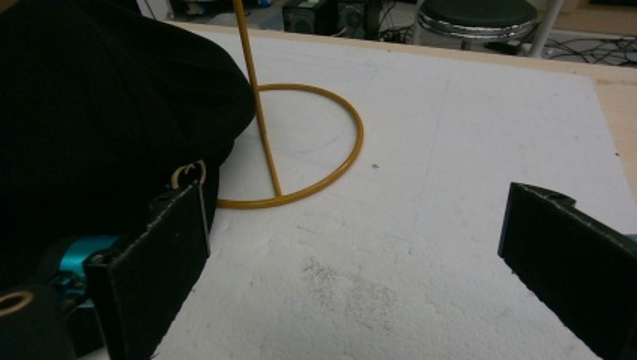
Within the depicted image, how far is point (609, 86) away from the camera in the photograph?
0.297m

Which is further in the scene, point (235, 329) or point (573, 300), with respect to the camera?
point (235, 329)

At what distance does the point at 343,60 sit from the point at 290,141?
0.496ft

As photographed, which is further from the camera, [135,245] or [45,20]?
[45,20]

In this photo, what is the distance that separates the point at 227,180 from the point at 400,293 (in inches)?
5.31

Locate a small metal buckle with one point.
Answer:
(187, 176)

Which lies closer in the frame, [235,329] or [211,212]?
[235,329]

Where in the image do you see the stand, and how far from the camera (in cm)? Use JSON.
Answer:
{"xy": [331, 171], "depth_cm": 22.9}

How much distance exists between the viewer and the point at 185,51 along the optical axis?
9.61 inches

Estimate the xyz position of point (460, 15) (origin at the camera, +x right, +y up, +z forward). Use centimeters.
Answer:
(38.4, 44.4, 87.7)

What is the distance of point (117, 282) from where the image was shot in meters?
0.058

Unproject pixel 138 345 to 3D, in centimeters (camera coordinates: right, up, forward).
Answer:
(-3.4, -3.2, 6.2)

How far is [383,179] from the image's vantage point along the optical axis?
22.1 centimetres

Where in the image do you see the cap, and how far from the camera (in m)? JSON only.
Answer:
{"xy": [96, 126], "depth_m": 0.144}

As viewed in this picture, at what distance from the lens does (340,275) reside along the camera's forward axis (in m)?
0.172

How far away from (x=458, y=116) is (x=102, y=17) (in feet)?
0.877

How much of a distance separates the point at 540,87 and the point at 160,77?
1.038 feet

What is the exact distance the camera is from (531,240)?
0.271 ft

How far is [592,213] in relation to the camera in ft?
0.627

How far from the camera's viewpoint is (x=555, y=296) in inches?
3.00
